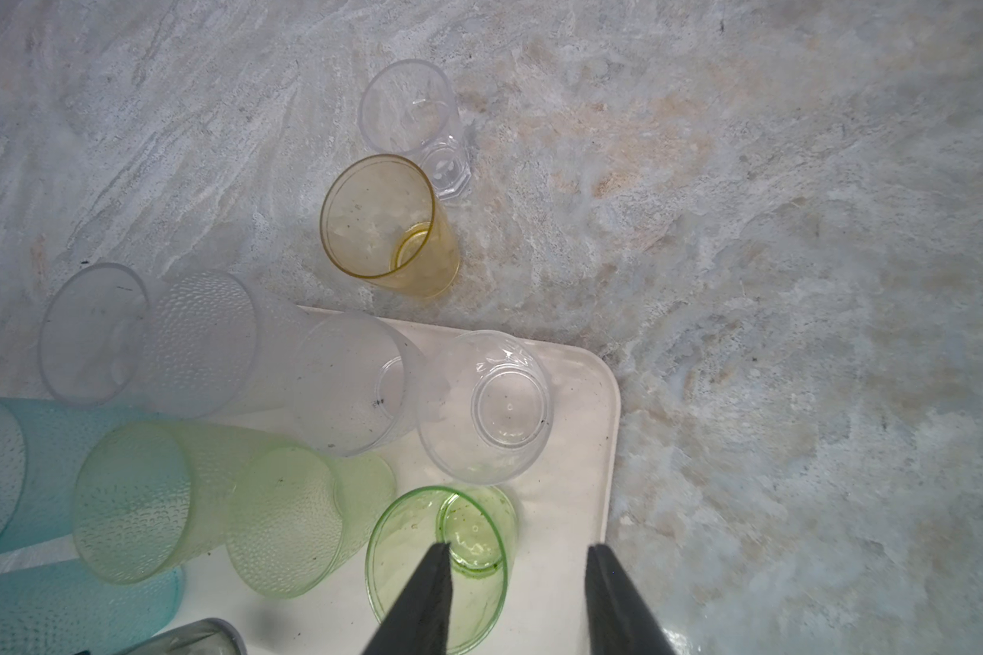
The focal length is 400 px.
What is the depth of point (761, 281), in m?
0.267
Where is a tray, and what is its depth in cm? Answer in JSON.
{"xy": [310, 633], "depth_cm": 28.1}
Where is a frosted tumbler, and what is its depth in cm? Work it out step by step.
Pixel: (53, 612)
Endpoints: (64, 562), (85, 649)
Apparent span = √((85 − 64)² + (649 − 562)²) = 89 px
Real span ≈ 5.2 cm
Depth = focal length × real span ÷ apparent span = 400 × 5.2 ÷ 89 = 23.4 cm
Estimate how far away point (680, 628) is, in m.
0.243
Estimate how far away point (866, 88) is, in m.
0.276
